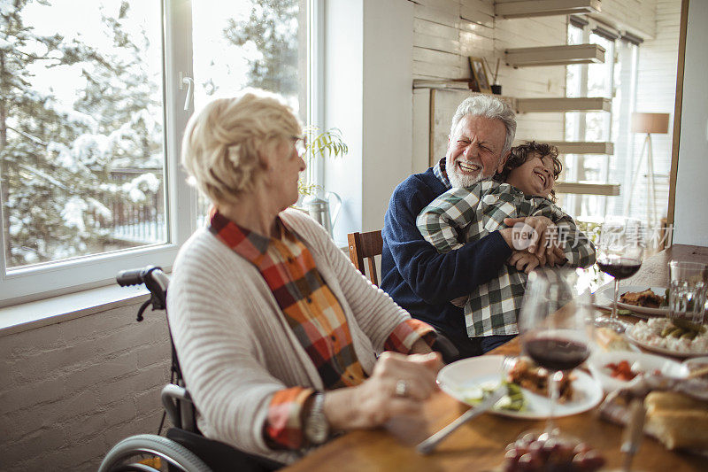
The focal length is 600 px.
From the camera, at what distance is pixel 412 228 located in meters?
1.99

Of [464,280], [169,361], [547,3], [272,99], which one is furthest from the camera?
[547,3]

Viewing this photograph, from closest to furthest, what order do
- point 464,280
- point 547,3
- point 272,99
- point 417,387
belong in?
point 417,387 → point 272,99 → point 464,280 → point 547,3

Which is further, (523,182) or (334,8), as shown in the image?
(334,8)

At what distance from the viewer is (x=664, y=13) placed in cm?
802

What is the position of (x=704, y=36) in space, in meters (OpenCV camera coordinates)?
(2.00, -1.13, 3.44)

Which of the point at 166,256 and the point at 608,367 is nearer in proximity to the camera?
the point at 608,367

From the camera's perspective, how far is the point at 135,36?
2.48 m

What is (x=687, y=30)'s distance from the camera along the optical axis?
3500 mm

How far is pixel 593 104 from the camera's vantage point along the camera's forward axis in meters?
4.65

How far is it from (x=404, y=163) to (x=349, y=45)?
2.61 ft

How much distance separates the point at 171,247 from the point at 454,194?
1.36m

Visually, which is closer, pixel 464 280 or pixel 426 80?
pixel 464 280

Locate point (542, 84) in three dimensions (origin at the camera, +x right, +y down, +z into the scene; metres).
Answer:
(1.79, -1.43, 5.72)

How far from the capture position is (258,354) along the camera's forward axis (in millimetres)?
1193

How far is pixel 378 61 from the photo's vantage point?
3457 mm

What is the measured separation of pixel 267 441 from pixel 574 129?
6.47 m

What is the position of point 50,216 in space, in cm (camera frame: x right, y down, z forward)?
(-111, -7, 221)

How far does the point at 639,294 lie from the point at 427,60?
2617 mm

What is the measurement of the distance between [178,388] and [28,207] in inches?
47.8

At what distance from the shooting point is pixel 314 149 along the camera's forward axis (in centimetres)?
338

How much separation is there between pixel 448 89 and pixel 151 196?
2120 mm

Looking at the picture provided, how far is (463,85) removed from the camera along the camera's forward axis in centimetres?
386
